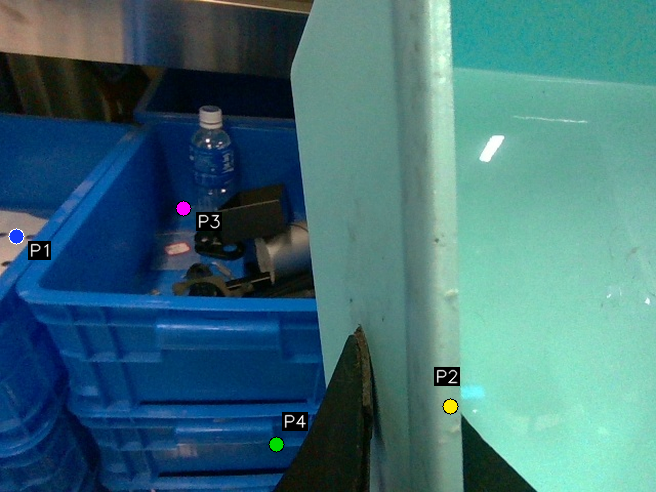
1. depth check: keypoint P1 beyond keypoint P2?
Yes
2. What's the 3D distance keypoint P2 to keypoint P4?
447 mm
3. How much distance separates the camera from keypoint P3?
707 mm
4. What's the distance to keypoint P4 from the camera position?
457 mm
